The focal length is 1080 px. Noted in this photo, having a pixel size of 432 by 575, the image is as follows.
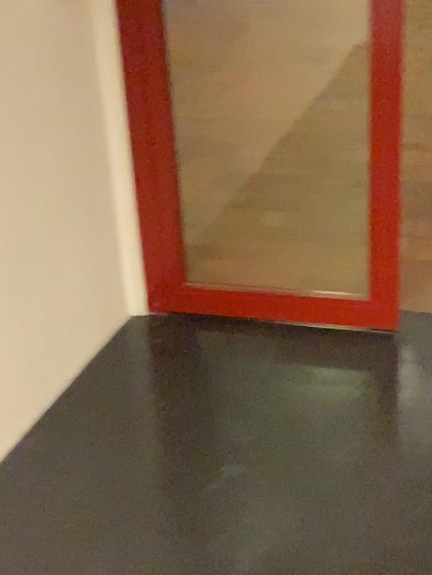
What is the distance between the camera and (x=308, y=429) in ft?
9.01

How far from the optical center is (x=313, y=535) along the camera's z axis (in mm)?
2351

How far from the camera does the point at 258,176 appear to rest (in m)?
4.62

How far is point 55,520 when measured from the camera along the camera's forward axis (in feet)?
8.07

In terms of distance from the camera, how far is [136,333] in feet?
10.9

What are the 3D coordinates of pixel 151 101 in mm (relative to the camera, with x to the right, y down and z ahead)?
(-187, -547, 3200)

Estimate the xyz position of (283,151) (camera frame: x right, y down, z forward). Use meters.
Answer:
(0.31, -0.62, 4.93)

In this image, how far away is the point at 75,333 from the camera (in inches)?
122

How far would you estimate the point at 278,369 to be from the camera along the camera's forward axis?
120 inches

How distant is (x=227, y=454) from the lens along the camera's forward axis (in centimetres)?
266

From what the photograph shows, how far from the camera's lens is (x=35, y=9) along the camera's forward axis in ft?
8.80
